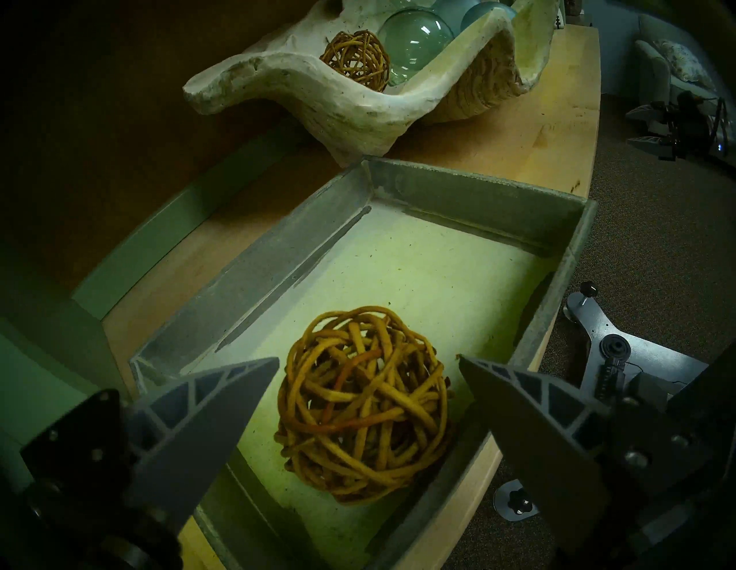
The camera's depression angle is 48 deg.
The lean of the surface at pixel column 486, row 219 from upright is 7 deg.
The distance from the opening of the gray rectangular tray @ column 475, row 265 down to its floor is 4.7 centimetres.
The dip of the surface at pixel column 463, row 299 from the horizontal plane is 1 deg.
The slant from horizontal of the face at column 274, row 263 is 88 deg.
